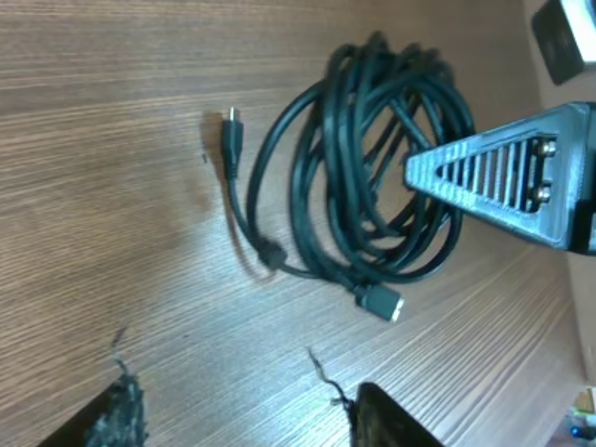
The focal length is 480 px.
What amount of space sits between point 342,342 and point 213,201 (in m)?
0.179

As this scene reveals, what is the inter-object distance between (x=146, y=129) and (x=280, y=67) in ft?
0.466

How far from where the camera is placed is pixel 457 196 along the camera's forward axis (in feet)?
0.801

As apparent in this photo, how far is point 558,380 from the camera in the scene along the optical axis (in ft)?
2.530

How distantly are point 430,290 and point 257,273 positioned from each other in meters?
0.243

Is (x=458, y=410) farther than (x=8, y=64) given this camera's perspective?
Yes

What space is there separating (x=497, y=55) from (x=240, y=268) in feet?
1.768

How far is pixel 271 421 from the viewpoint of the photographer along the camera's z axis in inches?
14.49

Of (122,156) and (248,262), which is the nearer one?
(122,156)

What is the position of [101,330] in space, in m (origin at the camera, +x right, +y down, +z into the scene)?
(-0.119, 0.065, 0.281)

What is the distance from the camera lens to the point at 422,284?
528 mm

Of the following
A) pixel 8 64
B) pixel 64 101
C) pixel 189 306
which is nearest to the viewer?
pixel 8 64

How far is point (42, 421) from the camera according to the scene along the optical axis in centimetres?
25.3

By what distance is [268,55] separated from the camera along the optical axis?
39.6 centimetres

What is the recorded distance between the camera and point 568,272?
0.833 metres

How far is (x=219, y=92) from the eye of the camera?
0.357m

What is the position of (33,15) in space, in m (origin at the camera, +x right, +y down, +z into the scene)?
(-0.154, -0.121, 0.267)

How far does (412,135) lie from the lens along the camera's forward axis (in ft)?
0.805

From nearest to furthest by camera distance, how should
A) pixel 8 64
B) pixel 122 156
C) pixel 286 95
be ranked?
pixel 8 64 < pixel 122 156 < pixel 286 95

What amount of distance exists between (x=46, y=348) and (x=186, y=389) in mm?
99

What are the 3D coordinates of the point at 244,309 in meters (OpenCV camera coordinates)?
(-0.041, 0.065, 0.358)

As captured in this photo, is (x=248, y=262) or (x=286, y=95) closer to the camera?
(x=248, y=262)

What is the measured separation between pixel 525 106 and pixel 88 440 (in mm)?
813
